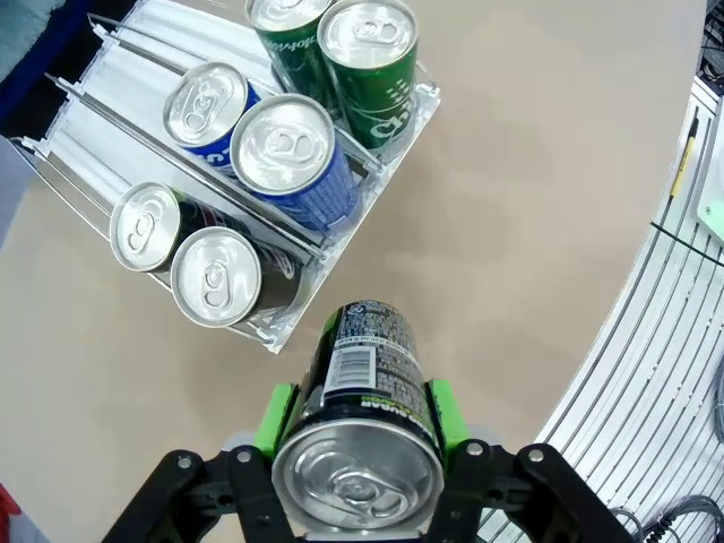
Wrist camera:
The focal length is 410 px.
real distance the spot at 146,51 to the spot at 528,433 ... 52.8cm.
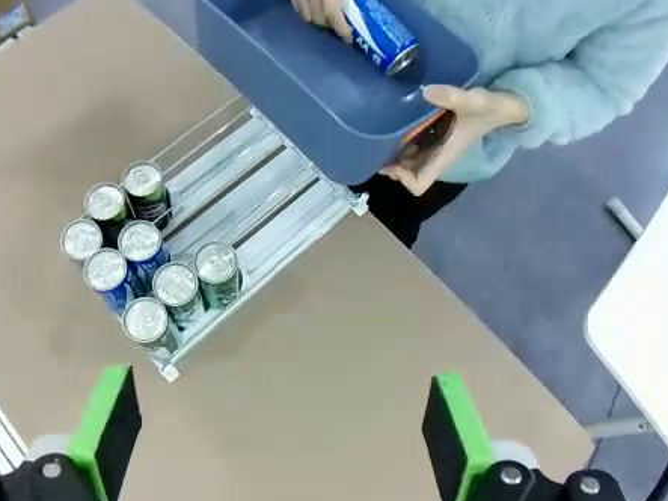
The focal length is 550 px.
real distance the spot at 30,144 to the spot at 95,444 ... 82.9cm.
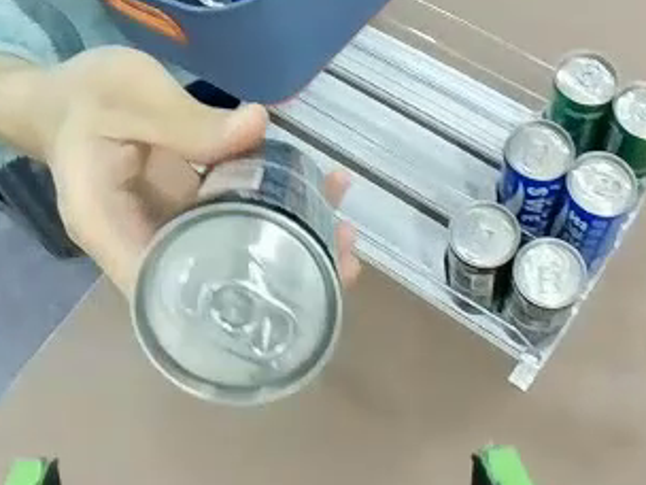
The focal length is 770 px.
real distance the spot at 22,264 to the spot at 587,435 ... 149.0cm.
